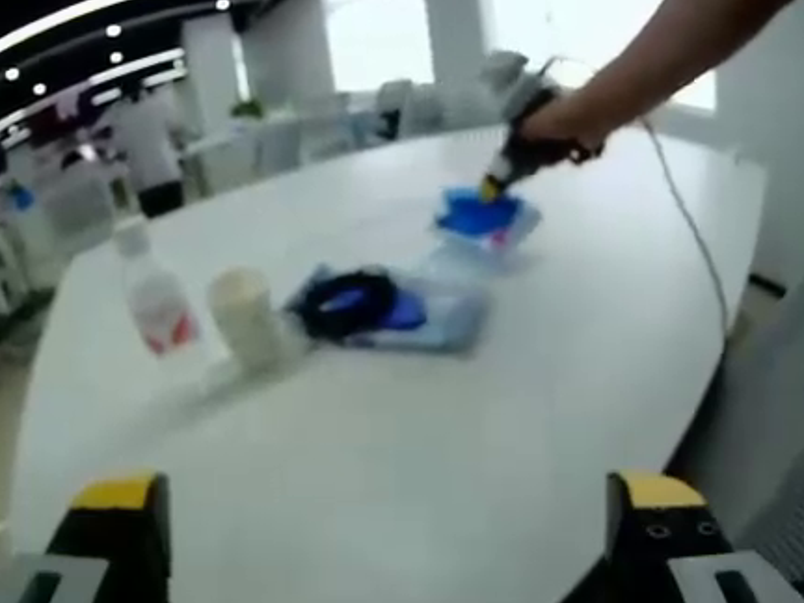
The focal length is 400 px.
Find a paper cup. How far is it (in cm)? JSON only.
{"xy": [248, 321], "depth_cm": 34.4}
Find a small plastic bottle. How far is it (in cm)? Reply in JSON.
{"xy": [153, 298], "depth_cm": 28.8}
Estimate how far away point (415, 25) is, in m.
2.96
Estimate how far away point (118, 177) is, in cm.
182.7
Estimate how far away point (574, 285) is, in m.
0.43
